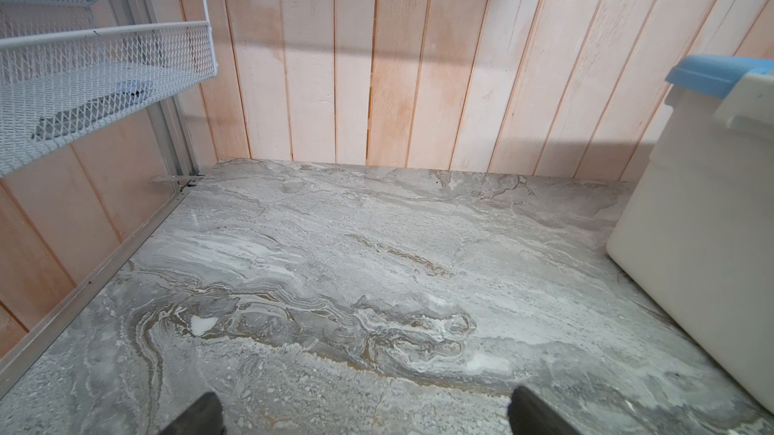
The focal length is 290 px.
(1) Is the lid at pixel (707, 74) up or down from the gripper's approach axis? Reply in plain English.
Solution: You'd move up.
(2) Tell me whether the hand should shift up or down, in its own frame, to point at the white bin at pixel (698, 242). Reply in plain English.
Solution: The gripper should go down.
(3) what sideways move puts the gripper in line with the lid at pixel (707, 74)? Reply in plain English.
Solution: I'd say 26 cm to the right.
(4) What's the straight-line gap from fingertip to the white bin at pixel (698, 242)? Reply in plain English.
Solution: Close to 32 cm.
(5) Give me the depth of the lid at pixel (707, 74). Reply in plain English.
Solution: About 22 cm from the camera.
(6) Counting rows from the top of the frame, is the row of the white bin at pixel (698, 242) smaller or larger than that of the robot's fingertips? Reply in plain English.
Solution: The row number is smaller for the white bin at pixel (698, 242).
